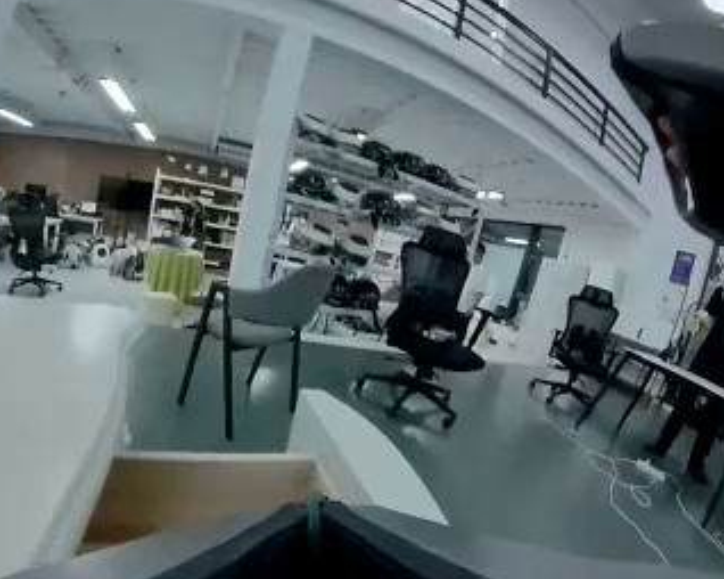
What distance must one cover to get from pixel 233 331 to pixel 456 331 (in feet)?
5.229

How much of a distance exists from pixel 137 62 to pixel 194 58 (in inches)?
29.12

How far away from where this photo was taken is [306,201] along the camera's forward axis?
8.571 ft

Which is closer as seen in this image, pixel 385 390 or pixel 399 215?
pixel 385 390

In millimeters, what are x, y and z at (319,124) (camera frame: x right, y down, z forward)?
(-293, -1265, 2519)

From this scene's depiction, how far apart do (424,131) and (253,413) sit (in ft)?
12.267

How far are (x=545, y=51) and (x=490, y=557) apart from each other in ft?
16.097

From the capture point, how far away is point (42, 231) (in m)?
2.656

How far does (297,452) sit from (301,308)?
1.052m

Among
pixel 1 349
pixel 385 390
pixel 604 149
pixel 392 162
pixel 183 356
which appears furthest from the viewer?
pixel 604 149

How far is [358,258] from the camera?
2.957 metres

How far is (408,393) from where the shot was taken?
6.651ft

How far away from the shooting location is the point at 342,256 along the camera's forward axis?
9.530ft

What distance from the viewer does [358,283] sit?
122.32 inches

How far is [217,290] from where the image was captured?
1253mm

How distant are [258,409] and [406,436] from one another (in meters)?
0.798

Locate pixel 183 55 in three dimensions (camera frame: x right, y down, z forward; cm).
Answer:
(-161.8, -231.8, 276.2)

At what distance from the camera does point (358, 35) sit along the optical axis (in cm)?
241.2

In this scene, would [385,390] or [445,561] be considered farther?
[385,390]

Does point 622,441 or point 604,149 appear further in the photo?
point 604,149

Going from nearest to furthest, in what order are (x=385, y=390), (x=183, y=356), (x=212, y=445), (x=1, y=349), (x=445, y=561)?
(x=445, y=561), (x=1, y=349), (x=212, y=445), (x=183, y=356), (x=385, y=390)

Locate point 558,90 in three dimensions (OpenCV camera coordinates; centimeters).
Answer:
(234.6, -236.4, 365.8)

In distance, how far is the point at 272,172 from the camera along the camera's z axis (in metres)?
2.357
